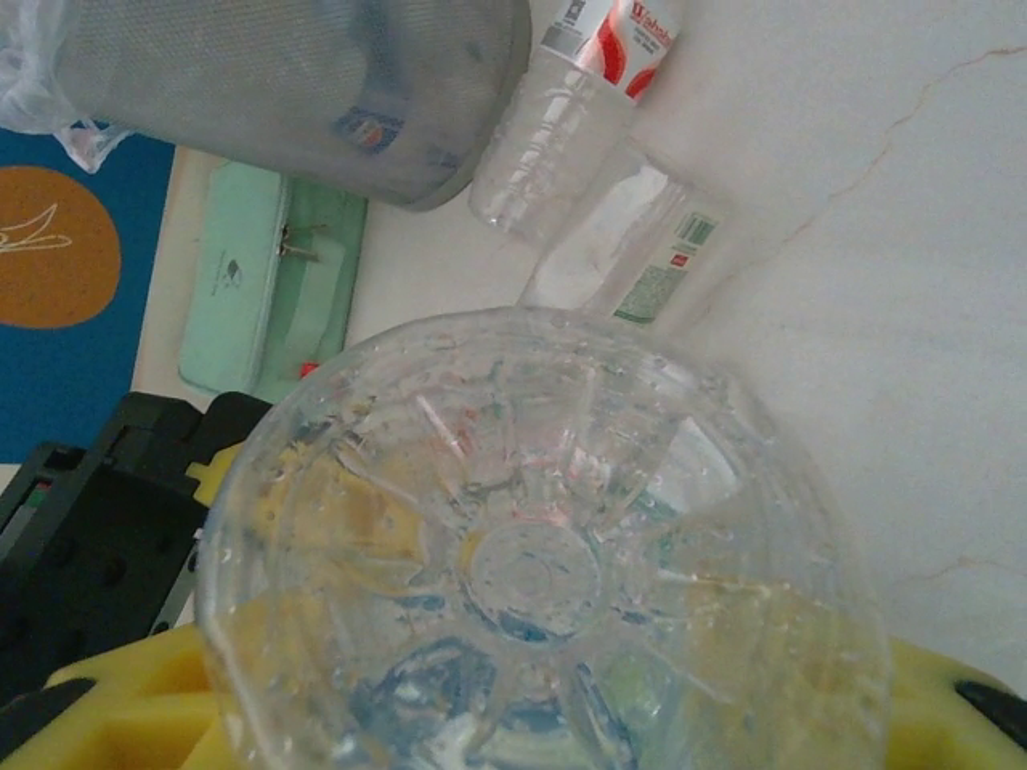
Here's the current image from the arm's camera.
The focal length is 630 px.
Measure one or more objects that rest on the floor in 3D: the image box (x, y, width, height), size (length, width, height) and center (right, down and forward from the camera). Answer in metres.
- clear plastic package: [518, 143, 212, 183], [0.097, 0.050, 0.068], [0.067, -0.067, 0.340] m

